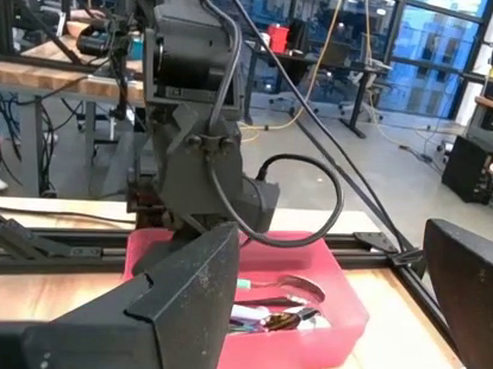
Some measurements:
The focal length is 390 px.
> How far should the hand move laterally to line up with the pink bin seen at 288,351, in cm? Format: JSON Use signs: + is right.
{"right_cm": -2.7}
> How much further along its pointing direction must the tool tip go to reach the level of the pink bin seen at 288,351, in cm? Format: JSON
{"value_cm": 20.9}
